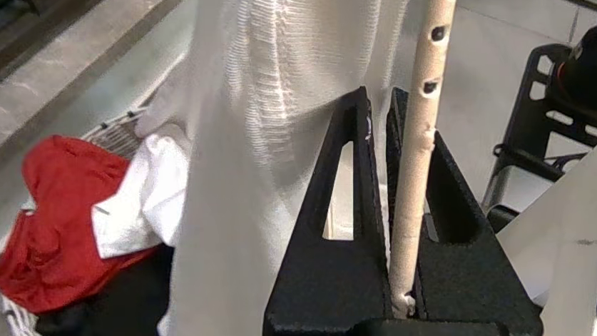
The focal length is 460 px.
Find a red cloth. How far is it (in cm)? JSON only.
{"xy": [53, 272], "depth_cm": 54.1}
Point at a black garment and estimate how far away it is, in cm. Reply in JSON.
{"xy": [103, 325], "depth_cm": 52.7}
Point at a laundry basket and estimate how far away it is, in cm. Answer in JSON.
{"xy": [113, 135], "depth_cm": 67.6}
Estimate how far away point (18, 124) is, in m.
0.734
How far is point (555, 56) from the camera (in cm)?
61.8
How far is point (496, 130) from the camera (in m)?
1.185
